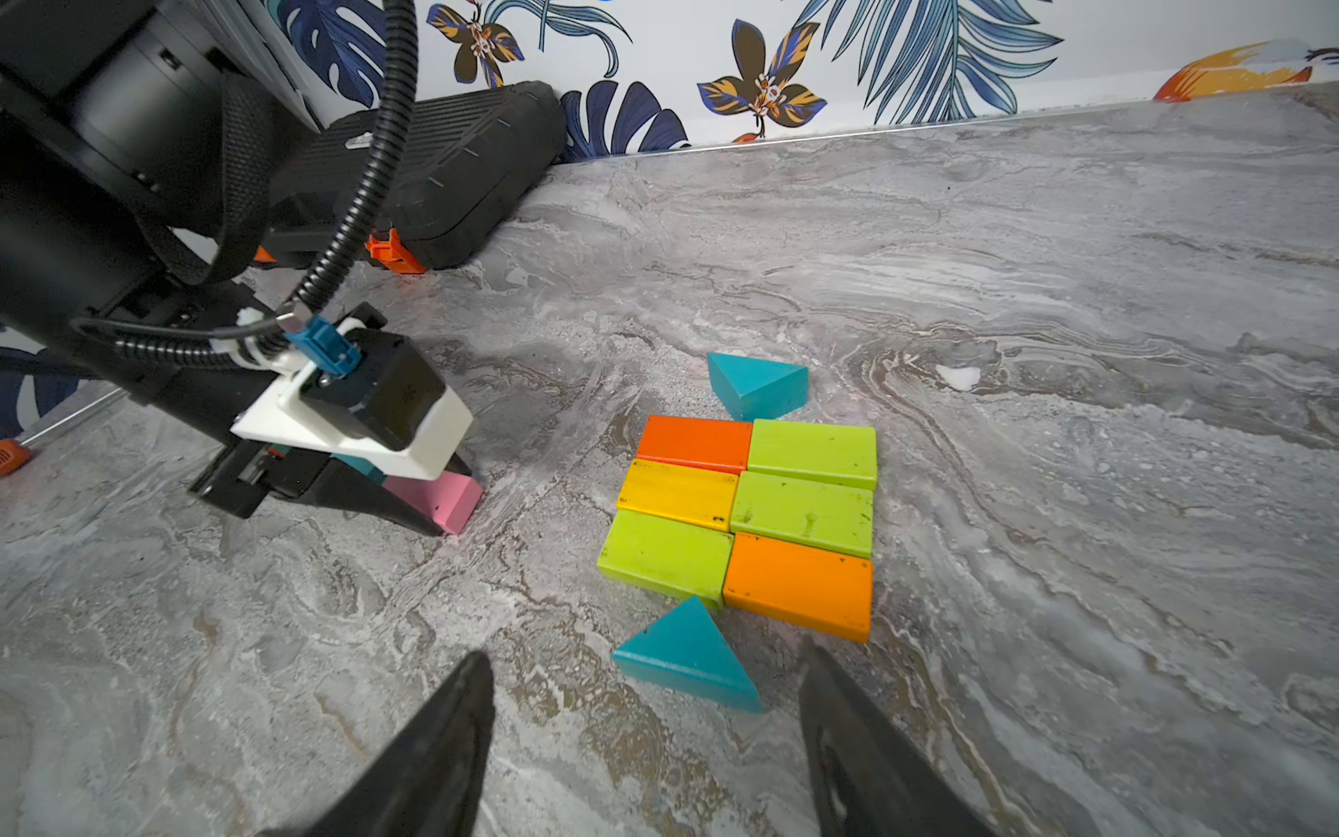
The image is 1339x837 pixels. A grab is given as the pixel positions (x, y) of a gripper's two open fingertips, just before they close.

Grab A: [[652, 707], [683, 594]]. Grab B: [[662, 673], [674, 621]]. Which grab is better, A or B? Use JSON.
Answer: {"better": "A", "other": "too_narrow"}

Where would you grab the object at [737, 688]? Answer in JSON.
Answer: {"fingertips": [[683, 727], [708, 591]]}

